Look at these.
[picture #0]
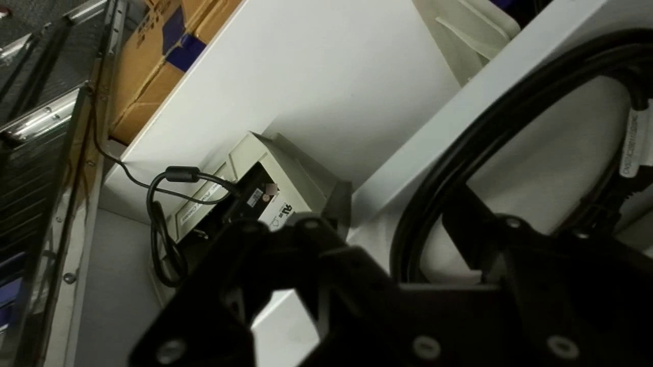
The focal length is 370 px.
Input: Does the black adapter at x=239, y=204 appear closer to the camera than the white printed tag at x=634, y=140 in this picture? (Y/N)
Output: N
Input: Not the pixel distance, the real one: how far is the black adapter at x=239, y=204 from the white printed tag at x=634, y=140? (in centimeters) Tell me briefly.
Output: Estimated: 32.9 cm.
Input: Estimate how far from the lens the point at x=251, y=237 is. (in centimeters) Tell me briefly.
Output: Somewhere near 11.3 cm.
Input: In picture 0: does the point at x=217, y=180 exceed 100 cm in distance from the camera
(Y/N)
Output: N
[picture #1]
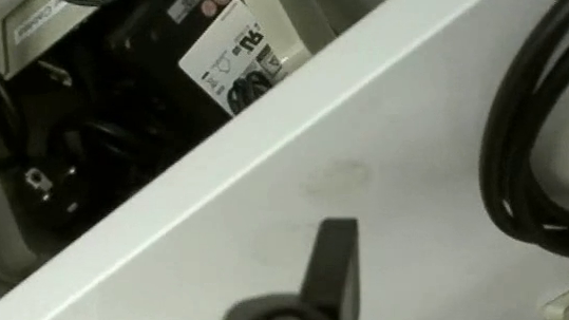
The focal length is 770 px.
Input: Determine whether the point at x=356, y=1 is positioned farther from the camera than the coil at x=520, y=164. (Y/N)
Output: Y
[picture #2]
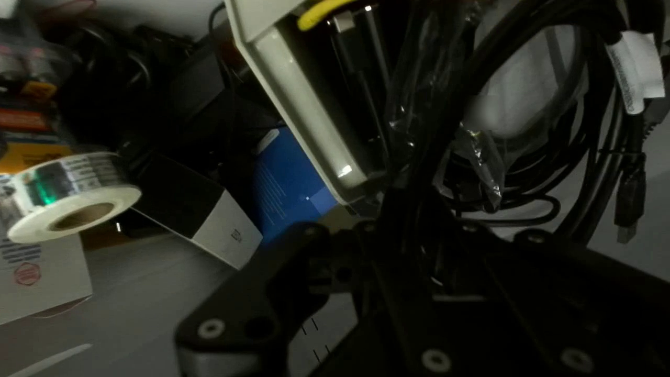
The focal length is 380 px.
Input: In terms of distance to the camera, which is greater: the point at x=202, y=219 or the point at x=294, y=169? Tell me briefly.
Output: The point at x=294, y=169, I'd say.
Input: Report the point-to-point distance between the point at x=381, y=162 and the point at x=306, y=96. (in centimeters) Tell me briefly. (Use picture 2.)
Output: Roughly 5.4 cm in a straight line.
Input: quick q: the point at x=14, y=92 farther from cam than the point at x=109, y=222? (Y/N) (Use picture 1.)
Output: Y
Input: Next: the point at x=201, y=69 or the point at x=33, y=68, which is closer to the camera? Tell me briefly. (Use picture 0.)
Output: the point at x=201, y=69
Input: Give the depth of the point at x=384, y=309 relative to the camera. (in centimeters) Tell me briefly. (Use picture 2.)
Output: Estimated at 8.9 cm.
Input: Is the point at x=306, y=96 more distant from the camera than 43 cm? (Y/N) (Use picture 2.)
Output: N
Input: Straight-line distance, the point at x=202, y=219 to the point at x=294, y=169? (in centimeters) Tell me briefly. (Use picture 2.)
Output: It comes to 11.2 cm.
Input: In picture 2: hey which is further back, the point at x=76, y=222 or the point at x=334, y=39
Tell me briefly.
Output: My answer is the point at x=76, y=222.
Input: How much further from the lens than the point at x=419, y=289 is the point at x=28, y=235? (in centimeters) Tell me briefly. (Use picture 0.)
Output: The point at x=28, y=235 is 28.1 cm farther back.
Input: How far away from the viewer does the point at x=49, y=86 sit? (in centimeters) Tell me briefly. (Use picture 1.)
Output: Close to 47.2 cm.
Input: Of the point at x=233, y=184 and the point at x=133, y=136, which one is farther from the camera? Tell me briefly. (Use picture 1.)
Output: I think the point at x=133, y=136.
